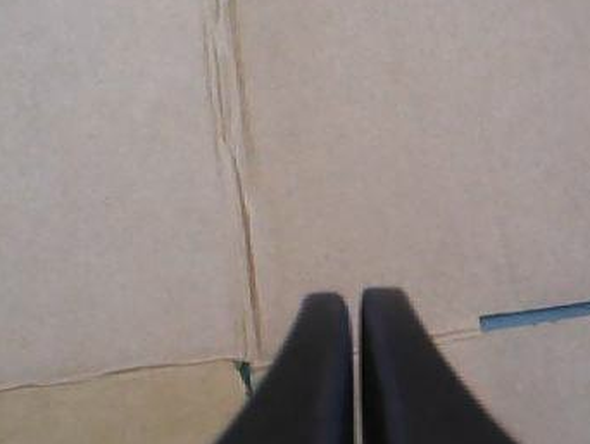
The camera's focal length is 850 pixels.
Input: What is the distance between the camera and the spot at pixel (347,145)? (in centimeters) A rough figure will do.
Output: Its depth is about 24 cm.
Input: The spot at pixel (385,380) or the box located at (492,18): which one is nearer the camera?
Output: The spot at pixel (385,380) is closer to the camera.
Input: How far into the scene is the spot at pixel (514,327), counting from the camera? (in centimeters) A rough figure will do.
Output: I'd say 23 cm.
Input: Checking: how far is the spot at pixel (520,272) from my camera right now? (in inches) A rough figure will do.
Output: It's about 9 in away.
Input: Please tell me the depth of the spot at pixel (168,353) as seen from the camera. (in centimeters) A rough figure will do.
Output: Maybe 23 cm.
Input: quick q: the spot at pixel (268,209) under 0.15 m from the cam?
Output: no
